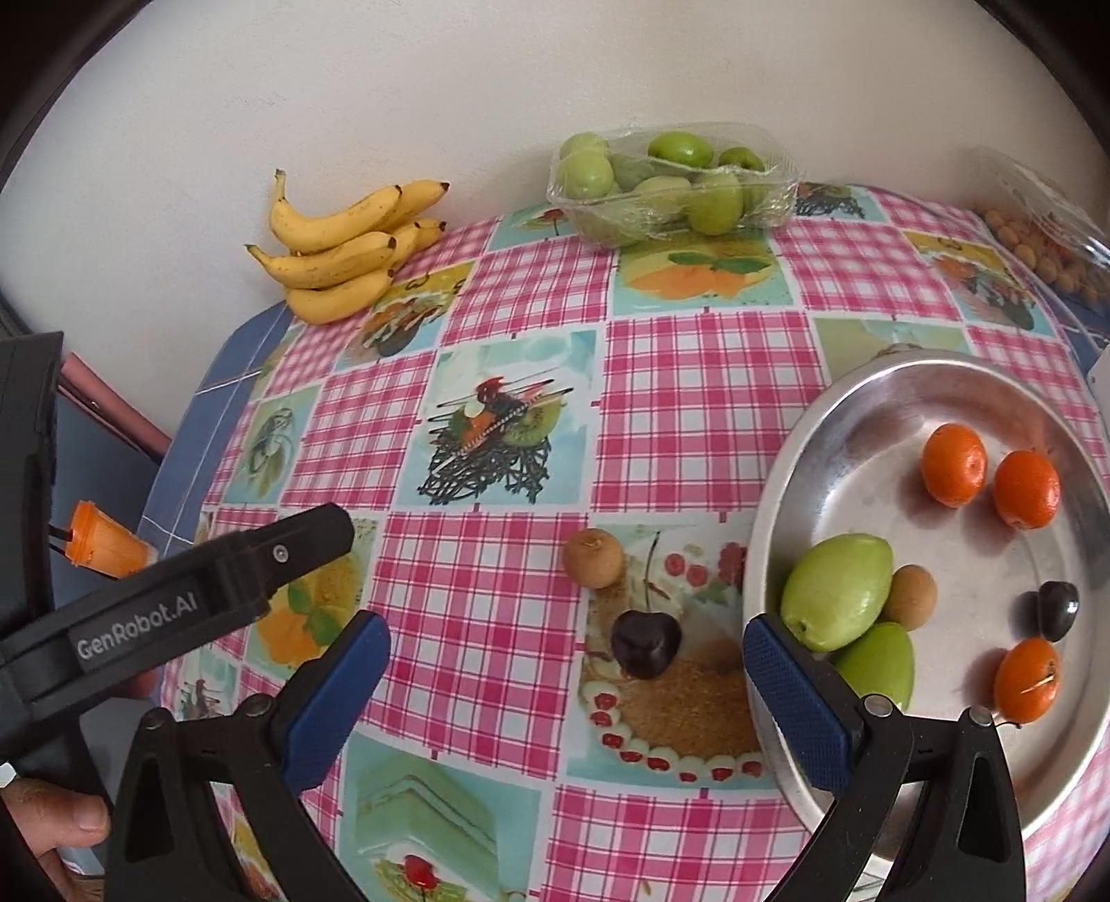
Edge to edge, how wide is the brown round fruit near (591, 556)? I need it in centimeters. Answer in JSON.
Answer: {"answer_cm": 2.5}
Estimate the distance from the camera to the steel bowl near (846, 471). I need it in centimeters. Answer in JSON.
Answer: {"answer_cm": 16.4}
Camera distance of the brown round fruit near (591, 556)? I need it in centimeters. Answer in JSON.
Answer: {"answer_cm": 16.9}
